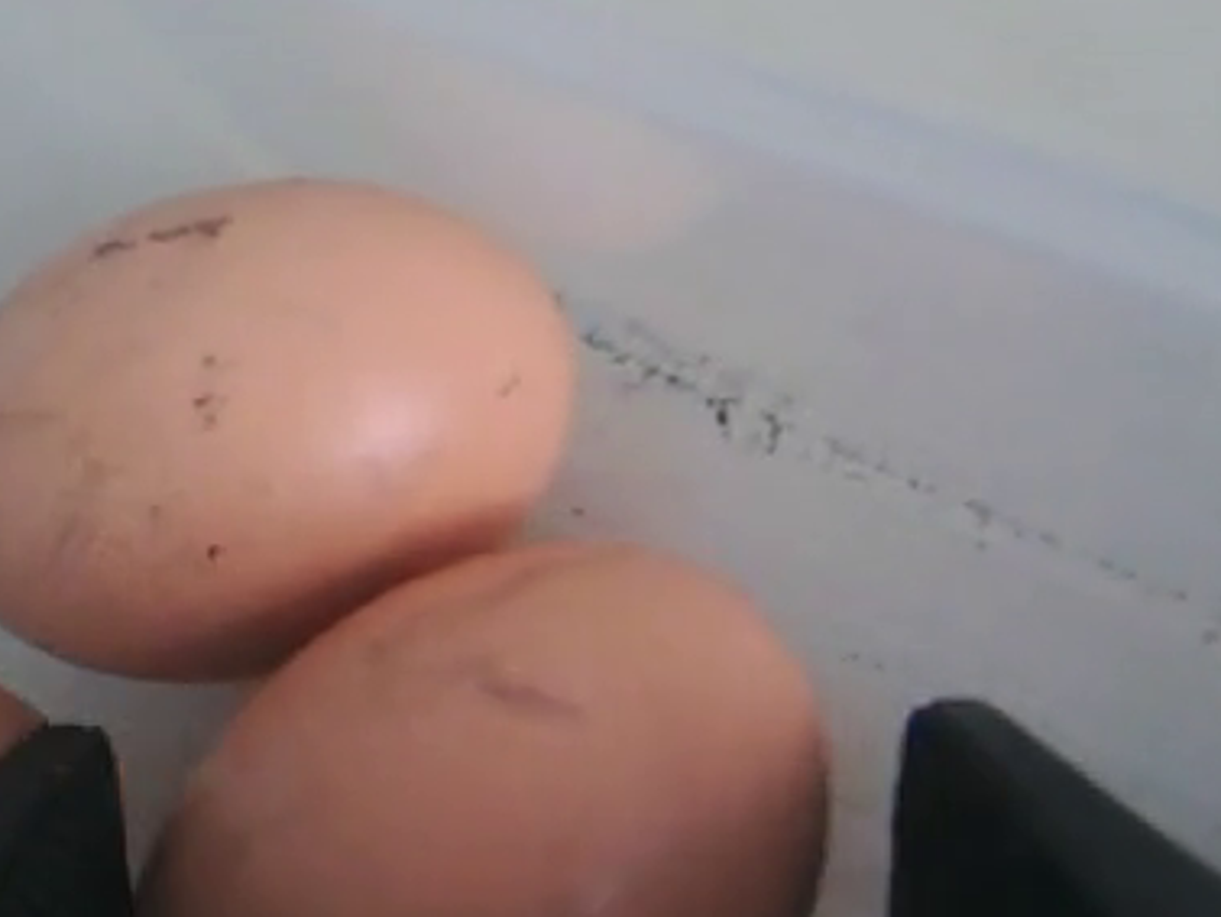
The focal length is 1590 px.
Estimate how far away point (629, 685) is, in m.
0.105
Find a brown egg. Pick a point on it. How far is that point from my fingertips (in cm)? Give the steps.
Where the fingertips would meet: at (504, 838), depth ≈ 12.0 cm
Brown egg: at (477, 895), depth ≈ 9.8 cm
Forward = object depth - fingertip depth = 9.8 - 12.0 = -2.2 cm
Right of the fingertips ≈ -0.2 cm
Down from the fingertips ≈ -0.3 cm
Straight-line distance = √(forward² + right² + down²) = √((-2.2)² + (-0.2)² + (-0.3)²) = 2.2 cm
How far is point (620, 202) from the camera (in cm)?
16.7
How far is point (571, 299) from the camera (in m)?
0.164
